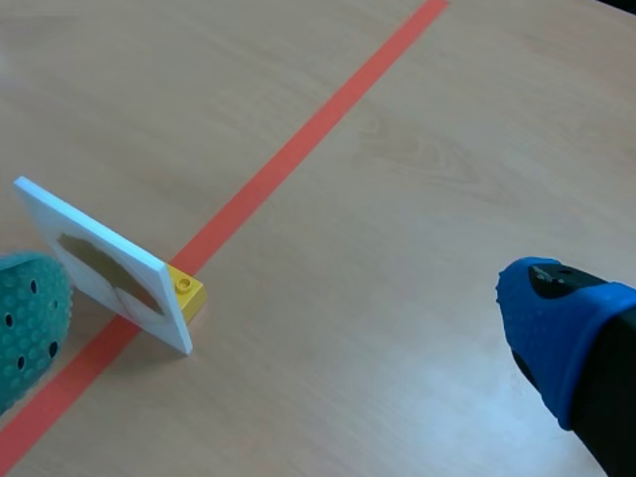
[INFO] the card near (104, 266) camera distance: 27.9 centimetres
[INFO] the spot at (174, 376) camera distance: 31.1 centimetres
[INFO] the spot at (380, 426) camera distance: 29.9 centimetres
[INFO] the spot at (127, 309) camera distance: 31.4 centimetres
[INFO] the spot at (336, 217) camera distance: 37.7 centimetres
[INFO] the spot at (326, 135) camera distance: 41.8 centimetres
